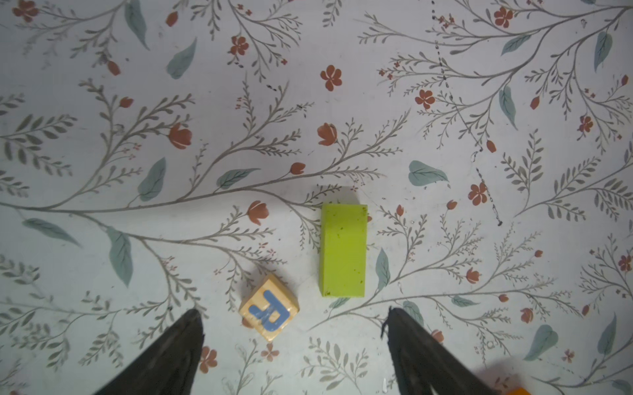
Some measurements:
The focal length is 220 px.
The correct sideways move for the gripper to line up with the tan block located at (271, 307) is to the left.
Relative to the lime-green block located at (344, 218), the gripper is on the left.
Vertical direction in the photo, the lime-green block located at (344, 218) to the tan block located at (271, 307): down.
